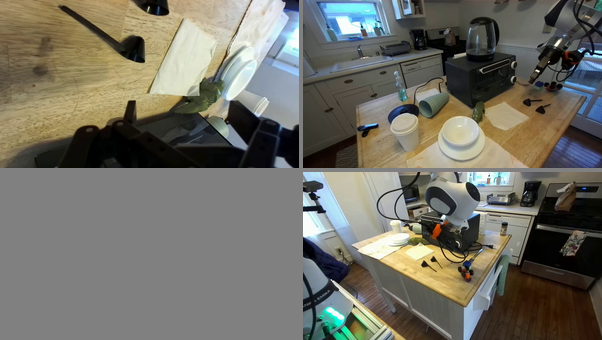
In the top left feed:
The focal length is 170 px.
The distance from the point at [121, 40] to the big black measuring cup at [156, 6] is 2.3 inches.
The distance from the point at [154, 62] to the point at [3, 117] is 7.9 inches.
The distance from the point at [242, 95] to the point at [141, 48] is 21.2 inches.
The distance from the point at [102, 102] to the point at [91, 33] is 4.1 inches.
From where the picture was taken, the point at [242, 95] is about 24.6 inches away.
